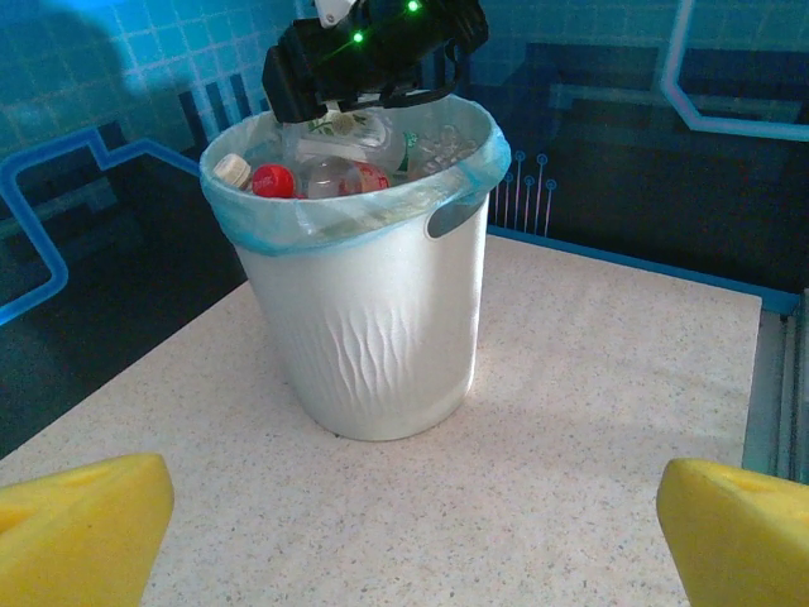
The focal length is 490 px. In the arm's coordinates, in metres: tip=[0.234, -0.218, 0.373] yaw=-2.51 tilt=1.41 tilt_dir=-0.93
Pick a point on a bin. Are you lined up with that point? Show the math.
Bin: pixel (367, 278)
Where the gripper would land if lowered straight down: below the image
Offset right in the image ≈ -0.043 m
Offset up in the image ≈ 0.253 m
Image right, in the arm's axes = (cos(yaw), sin(yaw)) = (cos(-2.51), sin(-2.51)) = (-0.807, -0.590)
Image up, in the arm's axes = (-sin(yaw), cos(yaw)) = (0.590, -0.807)
Move = offset right · image right + offset up · image up = -0.043 · (-0.807, -0.590) + 0.253 · (0.590, -0.807) = (0.184, -0.179) m
New position = tip + move = (0.234, -0.218) + (0.184, -0.179) = (0.418, -0.397) m
Length of the move = √(0.184² + (-0.179)²) = 0.257 m
Lined up (within 0.02 m)? 0.257 ≥ 0.02, so no
